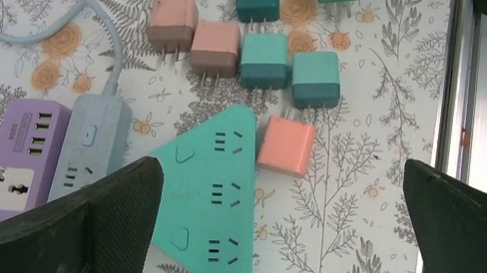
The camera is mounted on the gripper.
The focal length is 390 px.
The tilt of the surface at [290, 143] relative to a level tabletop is 1 degree.
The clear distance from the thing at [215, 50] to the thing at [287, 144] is 58 mm.
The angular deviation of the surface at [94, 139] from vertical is 89 degrees.
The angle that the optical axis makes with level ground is 73 degrees.
